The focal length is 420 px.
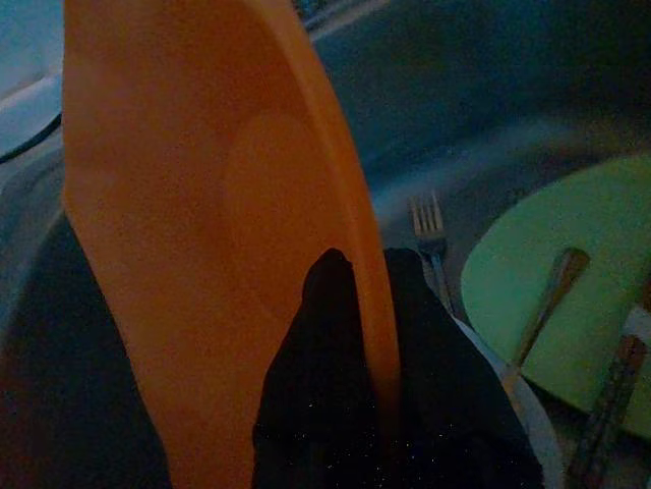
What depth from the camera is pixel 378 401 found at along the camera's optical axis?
0.063 meters

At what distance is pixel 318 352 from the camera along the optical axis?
0.204ft

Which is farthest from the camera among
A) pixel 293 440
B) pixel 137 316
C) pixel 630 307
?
pixel 630 307

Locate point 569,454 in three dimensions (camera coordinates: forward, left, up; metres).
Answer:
(0.220, -0.131, -0.110)

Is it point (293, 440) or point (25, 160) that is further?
point (25, 160)

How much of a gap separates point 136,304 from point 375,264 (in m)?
0.175

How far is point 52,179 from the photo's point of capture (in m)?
0.277

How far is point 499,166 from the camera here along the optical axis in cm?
37.2

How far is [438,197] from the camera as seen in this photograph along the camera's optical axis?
0.376 metres

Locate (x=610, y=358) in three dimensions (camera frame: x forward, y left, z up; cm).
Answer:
(23.6, -16.5, -6.2)

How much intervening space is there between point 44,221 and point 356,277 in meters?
0.252

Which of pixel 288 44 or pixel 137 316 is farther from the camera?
pixel 137 316

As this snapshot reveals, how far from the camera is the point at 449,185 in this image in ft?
1.244

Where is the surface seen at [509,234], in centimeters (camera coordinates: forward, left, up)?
(31.2, -13.9, 1.2)

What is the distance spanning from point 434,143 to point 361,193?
341 millimetres

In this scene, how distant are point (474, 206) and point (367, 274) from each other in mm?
323

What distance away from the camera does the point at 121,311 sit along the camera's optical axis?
0.686ft

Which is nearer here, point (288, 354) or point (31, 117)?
point (288, 354)

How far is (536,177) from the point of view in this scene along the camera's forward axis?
1.160 feet

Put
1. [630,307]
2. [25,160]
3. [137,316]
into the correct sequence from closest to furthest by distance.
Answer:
[137,316] → [630,307] → [25,160]

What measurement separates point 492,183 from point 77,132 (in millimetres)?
318

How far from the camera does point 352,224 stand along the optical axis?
0.064m

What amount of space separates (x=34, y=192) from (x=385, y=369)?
30.3cm
